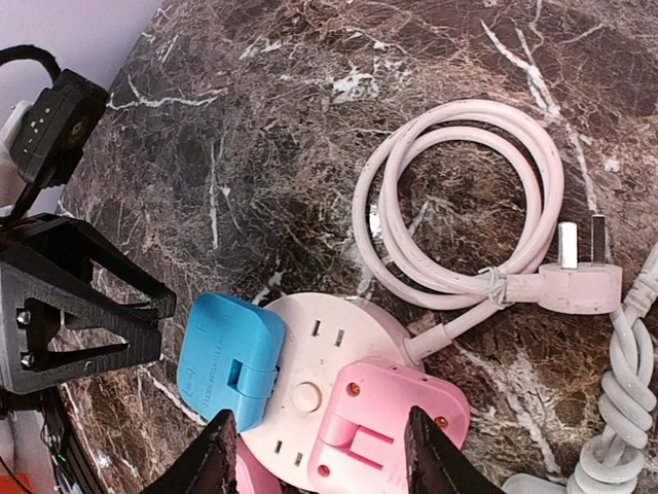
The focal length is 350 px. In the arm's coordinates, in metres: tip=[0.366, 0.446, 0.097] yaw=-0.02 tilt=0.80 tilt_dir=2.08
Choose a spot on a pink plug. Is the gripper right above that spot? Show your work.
Pink plug: pixel (357, 455)
Going straight down, the gripper lands at: (364, 403)
Error right in the image ≈ -0.005 m
Error up in the image ≈ -0.023 m
Image right, in the arm's axes = (cos(yaw), sin(yaw)) = (cos(-0.02), sin(-0.02)) = (1.000, -0.020)
Image up, in the arm's axes = (-sin(yaw), cos(yaw)) = (0.020, 1.000)
Move = error right * image right + error up * image up = -0.005 * (1.000, -0.020) + (-0.023) * (0.020, 1.000) = (-0.005, -0.023) m
New position = tip + move = (0.366, 0.446) + (-0.005, -0.023) = (0.361, 0.423) m
Length of the move = sqrt((-0.005)^2 + (-0.023)^2) = 0.024 m
Lined up (within 0.02 m)? 0.024 >= 0.02, so no
